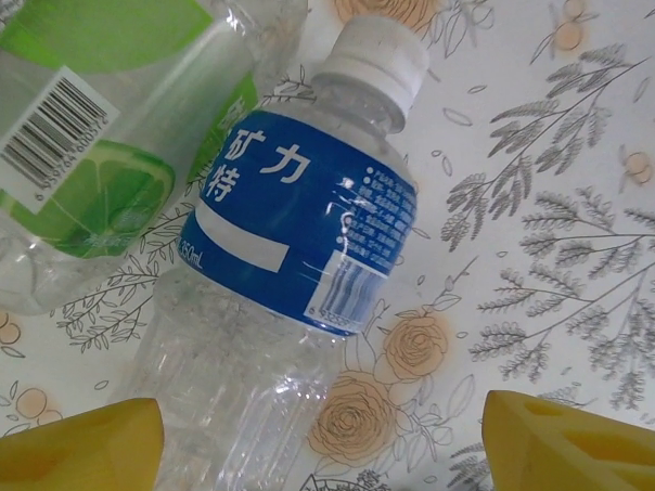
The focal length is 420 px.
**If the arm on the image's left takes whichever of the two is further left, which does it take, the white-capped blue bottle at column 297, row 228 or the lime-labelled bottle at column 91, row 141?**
the lime-labelled bottle

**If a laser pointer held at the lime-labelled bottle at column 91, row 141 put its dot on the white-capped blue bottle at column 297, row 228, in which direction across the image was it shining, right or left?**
right

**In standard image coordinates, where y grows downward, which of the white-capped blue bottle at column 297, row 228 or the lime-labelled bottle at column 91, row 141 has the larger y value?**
the white-capped blue bottle

